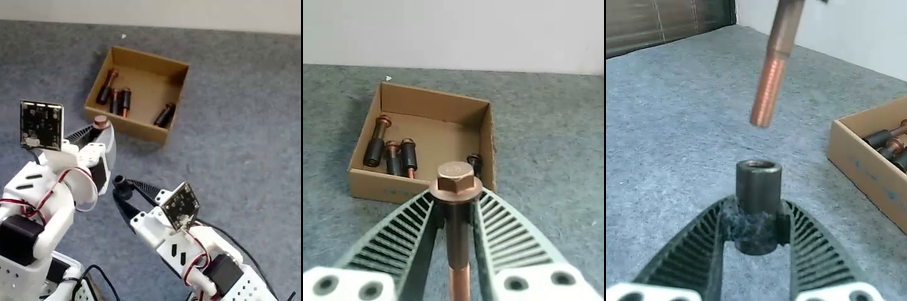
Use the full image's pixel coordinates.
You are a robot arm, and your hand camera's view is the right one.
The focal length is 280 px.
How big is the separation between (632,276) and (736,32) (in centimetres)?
62.3

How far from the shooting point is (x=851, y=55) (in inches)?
20.49

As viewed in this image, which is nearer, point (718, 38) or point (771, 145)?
point (771, 145)

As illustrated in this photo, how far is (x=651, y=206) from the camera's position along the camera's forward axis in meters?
0.28

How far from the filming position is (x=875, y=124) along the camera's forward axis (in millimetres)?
320

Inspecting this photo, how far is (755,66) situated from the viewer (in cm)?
53.6

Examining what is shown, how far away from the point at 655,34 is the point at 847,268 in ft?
2.21

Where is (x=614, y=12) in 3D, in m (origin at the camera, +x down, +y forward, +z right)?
(-0.270, 0.569, -0.276)

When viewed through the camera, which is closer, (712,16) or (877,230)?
(877,230)

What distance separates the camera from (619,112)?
0.42 meters

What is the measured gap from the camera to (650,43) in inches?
25.22

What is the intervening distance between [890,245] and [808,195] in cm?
8.3

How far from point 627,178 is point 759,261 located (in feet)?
0.57

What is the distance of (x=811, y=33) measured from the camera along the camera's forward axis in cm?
57.1

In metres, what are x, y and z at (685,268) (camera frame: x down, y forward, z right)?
(0.035, 0.086, -0.021)

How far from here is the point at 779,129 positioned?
1.200ft

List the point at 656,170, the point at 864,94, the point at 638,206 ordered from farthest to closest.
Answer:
1. the point at 864,94
2. the point at 656,170
3. the point at 638,206
